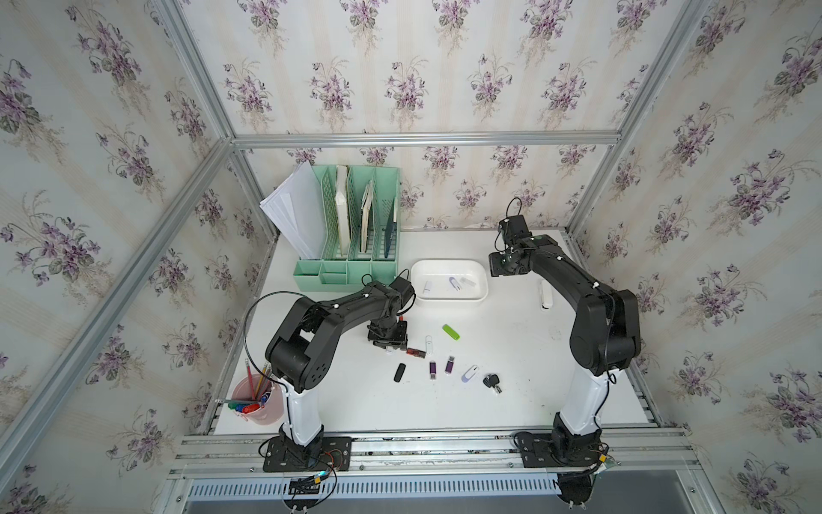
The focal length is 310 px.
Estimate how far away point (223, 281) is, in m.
0.951
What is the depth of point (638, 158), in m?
0.932
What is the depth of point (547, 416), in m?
0.815
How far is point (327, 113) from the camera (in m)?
0.931
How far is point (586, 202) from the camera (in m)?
1.158
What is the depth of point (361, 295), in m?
0.642
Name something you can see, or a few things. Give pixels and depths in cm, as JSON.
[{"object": "purple usb drive", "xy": [449, 370], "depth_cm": 88.0}, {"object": "black usb drive", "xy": [400, 372], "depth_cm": 87.4}, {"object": "lilac white usb drive", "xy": [467, 375], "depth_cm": 86.7}, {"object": "white paper stack", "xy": [297, 207], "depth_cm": 97.0}, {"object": "brown edge book", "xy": [368, 198], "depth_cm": 102.7}, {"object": "black round key fob", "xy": [491, 380], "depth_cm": 83.2}]
